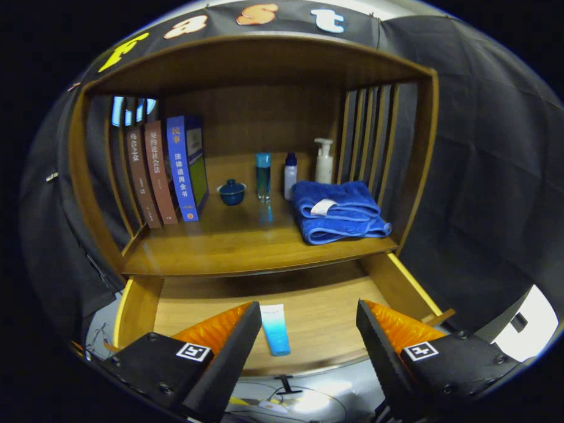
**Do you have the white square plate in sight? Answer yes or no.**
No

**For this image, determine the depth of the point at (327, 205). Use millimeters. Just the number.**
345

